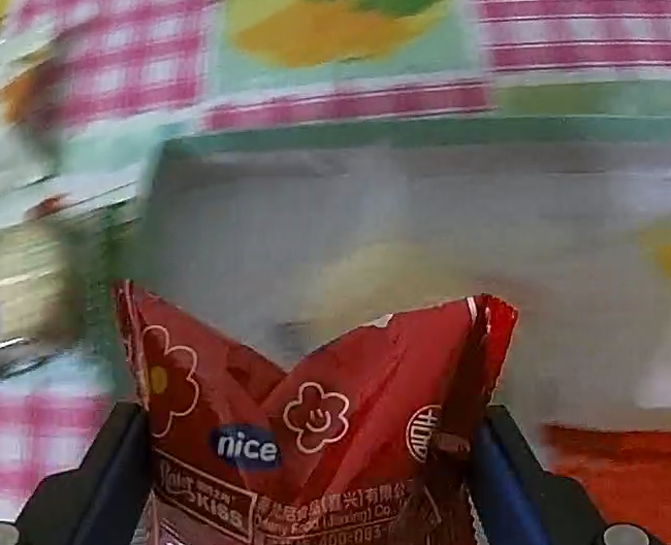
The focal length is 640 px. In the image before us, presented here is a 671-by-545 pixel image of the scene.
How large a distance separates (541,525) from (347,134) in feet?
0.549

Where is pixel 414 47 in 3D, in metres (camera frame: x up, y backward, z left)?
(0.096, -0.259, -0.035)

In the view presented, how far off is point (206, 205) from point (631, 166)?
16.5 cm

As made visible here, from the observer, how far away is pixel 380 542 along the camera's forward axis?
9.8 cm

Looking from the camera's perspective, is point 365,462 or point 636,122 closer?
point 365,462

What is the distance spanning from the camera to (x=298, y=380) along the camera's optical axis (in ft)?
0.358

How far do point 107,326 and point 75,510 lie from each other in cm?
16.1

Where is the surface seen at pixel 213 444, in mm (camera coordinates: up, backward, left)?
(-28, -99, 19)

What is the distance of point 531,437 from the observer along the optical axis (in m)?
0.195

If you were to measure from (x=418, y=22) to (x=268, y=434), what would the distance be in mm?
218

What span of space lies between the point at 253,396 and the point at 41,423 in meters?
0.158

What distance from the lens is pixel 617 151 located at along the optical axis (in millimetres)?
217

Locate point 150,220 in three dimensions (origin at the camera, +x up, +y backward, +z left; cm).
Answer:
(1.8, -22.0, 6.6)

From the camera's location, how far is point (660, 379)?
195 mm

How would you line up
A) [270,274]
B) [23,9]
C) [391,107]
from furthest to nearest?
1. [23,9]
2. [391,107]
3. [270,274]

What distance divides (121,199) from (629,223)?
203 mm

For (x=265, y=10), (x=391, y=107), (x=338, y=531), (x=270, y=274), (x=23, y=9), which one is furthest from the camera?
(x=23, y=9)

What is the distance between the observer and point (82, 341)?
0.744 ft

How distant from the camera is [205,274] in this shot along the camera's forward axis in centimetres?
23.2

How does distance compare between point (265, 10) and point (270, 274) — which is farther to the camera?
point (265, 10)

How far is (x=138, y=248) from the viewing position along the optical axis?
216 millimetres

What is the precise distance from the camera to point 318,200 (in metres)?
0.237
